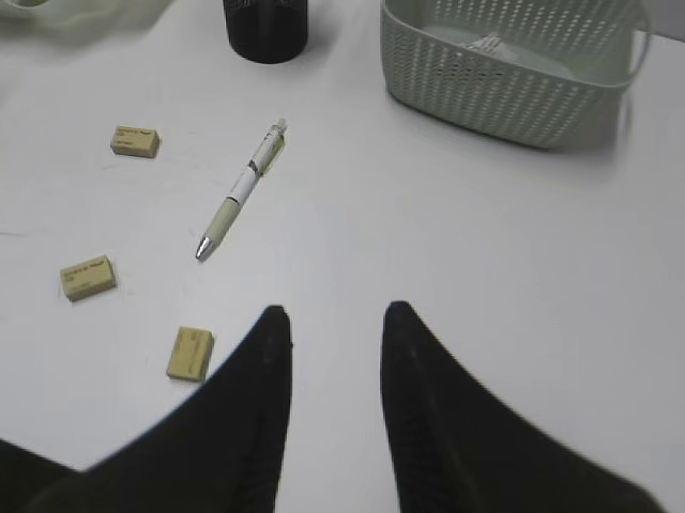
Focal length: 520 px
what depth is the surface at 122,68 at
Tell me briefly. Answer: It's about 455mm away.
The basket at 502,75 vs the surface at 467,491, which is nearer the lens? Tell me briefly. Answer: The surface at 467,491 is the nearer one.
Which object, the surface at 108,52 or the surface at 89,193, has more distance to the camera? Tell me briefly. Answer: The surface at 108,52 is the farther one.
